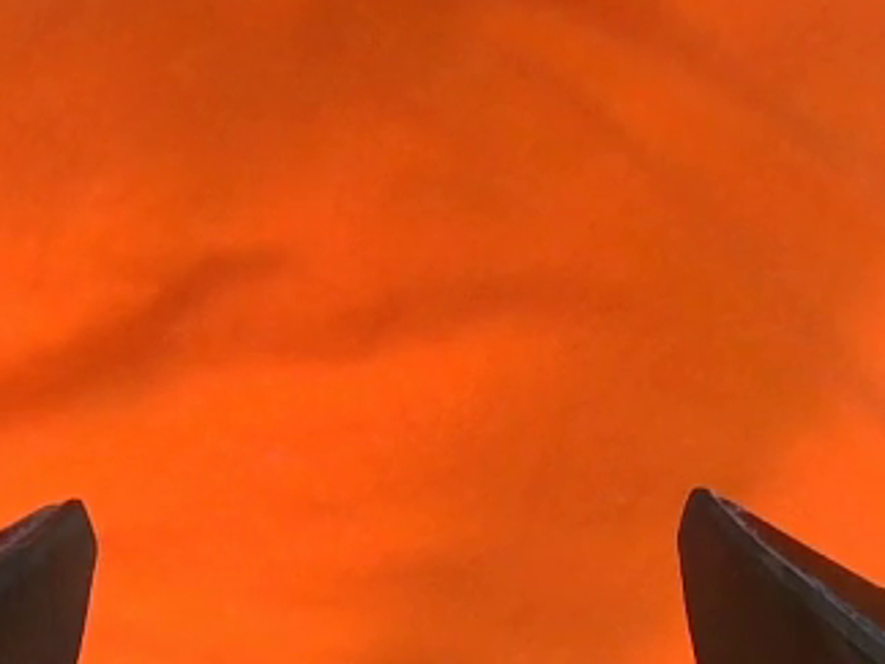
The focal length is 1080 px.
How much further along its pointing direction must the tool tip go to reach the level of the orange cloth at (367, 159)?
72 millimetres.

